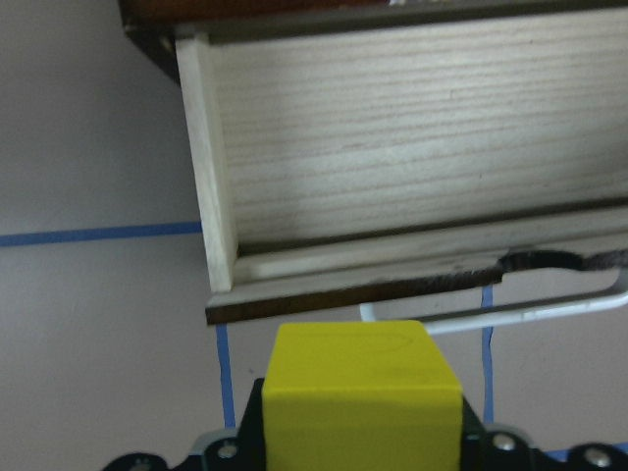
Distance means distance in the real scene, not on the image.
### need distance pixel (111, 183) to pixel (194, 234)
Looks like 8.0 centimetres.

### distance from pixel (310, 393) to pixel (608, 340)?
Around 42.5 centimetres, point to point.

### What distance is pixel (22, 238) from the camera at?
The camera is 38.4 centimetres from pixel (22, 238).

### At what distance from the camera does pixel (73, 83) appear?
Roughly 37.2 centimetres.

### How much distance separates the camera from pixel (310, 393)?
Around 11.4 centimetres.

### camera to pixel (111, 183) distance pls
38.2 centimetres.

### Please verify whether the lens is less than 70 centimetres from pixel (194, 234).
yes

### Give the depth of pixel (608, 340) relative to the camera.
It's 43.0 centimetres away.

